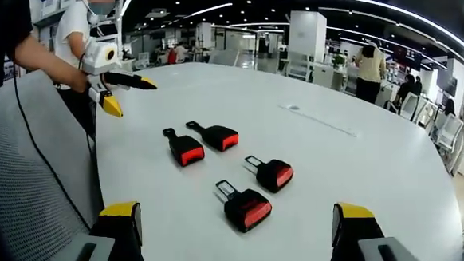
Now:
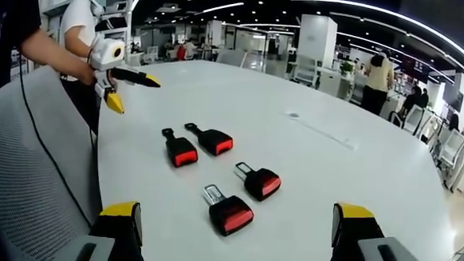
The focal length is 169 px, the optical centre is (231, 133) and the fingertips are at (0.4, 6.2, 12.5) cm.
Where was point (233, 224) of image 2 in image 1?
[252, 218]
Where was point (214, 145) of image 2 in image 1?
[221, 141]
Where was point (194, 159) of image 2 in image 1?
[200, 156]
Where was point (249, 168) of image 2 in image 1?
[259, 160]
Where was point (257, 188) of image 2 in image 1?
[270, 180]
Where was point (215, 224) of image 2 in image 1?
[232, 220]
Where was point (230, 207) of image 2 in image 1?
[247, 202]
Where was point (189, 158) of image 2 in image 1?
[195, 155]
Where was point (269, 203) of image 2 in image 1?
[284, 193]
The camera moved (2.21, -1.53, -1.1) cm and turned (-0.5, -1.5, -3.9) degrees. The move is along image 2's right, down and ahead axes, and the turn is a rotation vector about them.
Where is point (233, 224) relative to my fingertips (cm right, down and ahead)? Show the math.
In image 1: (252, 218)
Lens distortion: large, but it has little effect on this depth
Corrected for the turn = (252, 218) rotated by (0.5, 1.5, 3.9) degrees = (251, 218)
Parallax in x = 251 − 233 = 18 px
Pixels from centre = 251 − 231 = 20 px
Depth = (focal length × move right − pixels from centre × move ahead) ÷ parallax = (169 × 2.21 − 20 × (-1.1)) ÷ 18 = (373.49 − (-22)) ÷ 18 = 395.49 ÷ 18 = 22.0 cm
Right of the camera ≈ 0.3 cm
Down from the camera ≈ 13.1 cm
Offset = (right, down, depth) − fingertips = (0.3, 13.1, 22.0) − (0.4, 6.2, 12.5) = (-0.1, 6.9, 9.5) cm
Would closing now pinch that exact spot? no
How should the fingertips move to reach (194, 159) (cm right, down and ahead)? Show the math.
In image 1: (200, 156)
Lens distortion: small
Corrected for the turn = (200, 156) rotated by (0.5, 1.5, 3.9) degrees = (203, 152)
Parallax in x = 203 − 194 = 9 px, too small to triangulate
Depth by eye ≈ 33.8 cm
Right of the camera ≈ -7.6 cm
Down from the camera ≈ 5.2 cm
Offset = (right, down, depth) − fingertips = (-7.6, 5.2, 33.8) − (0.4, 6.2, 12.5) = (-8.0, -1.0, 21.3) cm
Would closing now pinch that exact spot? no
